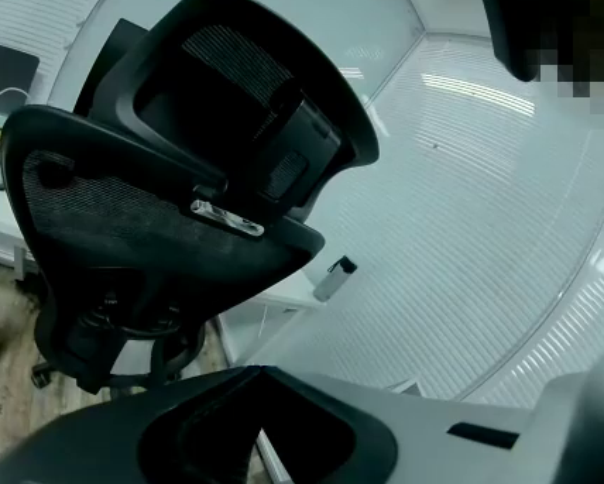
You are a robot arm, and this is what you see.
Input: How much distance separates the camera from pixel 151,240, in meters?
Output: I'd say 0.256 m.
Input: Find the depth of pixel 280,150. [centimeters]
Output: Estimated at 16.9 cm.
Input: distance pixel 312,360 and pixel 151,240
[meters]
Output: Straight line: 0.856 m.
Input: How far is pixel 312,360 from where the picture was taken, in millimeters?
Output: About 869 mm from the camera.
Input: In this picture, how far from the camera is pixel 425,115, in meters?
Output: Estimated at 0.895 m.
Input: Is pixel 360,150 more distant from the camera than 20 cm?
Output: Yes.
